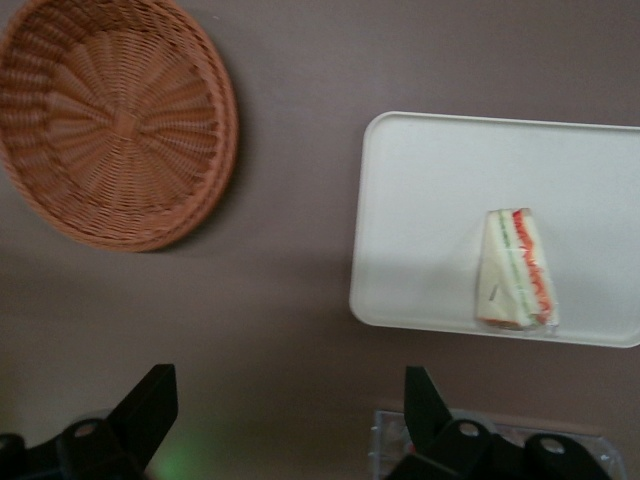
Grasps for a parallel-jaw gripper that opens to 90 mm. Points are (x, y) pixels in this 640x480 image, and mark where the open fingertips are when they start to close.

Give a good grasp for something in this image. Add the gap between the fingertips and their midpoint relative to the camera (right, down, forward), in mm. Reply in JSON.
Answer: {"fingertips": [[504, 325], [560, 289]], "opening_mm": 67, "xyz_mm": [221, 66, 407]}

